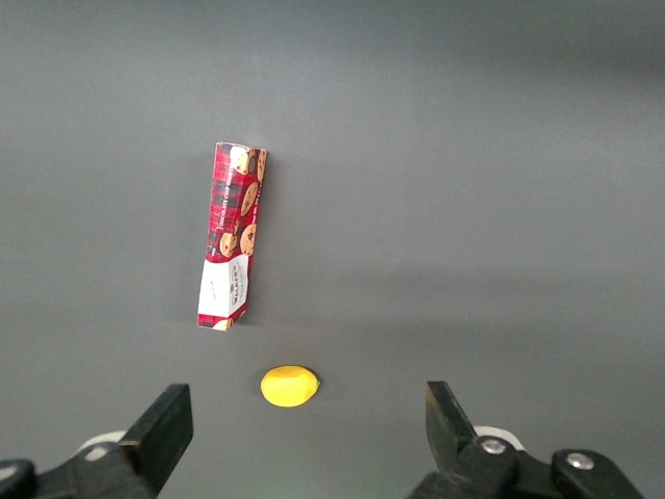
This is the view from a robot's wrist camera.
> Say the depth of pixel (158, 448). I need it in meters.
Around 0.113 m.
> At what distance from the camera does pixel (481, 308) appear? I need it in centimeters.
Looks like 59.9 cm.
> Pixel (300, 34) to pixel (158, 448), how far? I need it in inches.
20.9 in
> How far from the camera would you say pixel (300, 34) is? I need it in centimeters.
Looks like 52.2 cm.
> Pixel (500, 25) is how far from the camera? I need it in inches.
Roughly 20.5 in from the viewpoint.
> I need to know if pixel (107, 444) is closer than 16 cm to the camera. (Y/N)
Y
